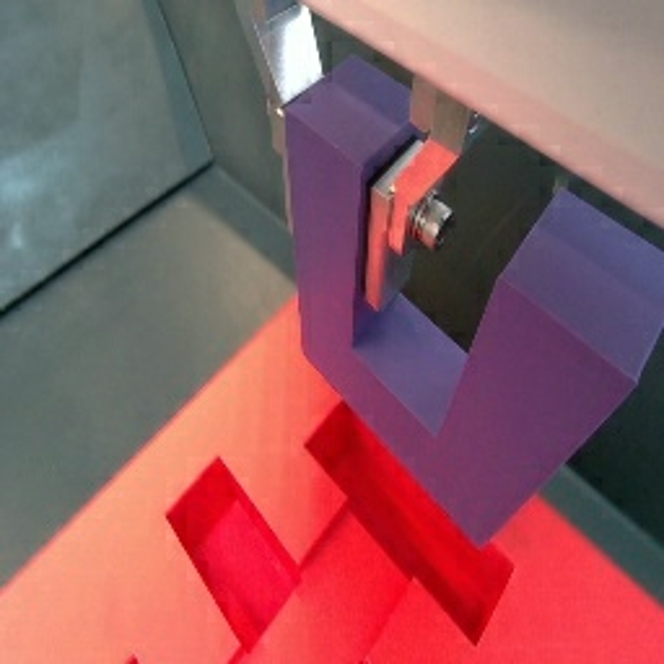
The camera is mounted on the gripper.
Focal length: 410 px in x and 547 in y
Q: Depth comparison between pixel (408, 535) and pixel (330, 509): which is farther?
A: pixel (408, 535)
Q: Check the photo: how much farther is pixel (392, 595) than pixel (603, 403)?
A: 9.7 cm
Q: I need to know: is pixel (154, 154) over 30 cm from the camera? Yes or no?
A: yes
Q: Depth reading at pixel (592, 346)?
A: 8.7 cm
Q: Estimate the camera's range to pixel (400, 395).
A: 15.6 cm
Q: Report the point-to-point distance between pixel (592, 346) and pixel (392, 595).
A: 13.8 cm
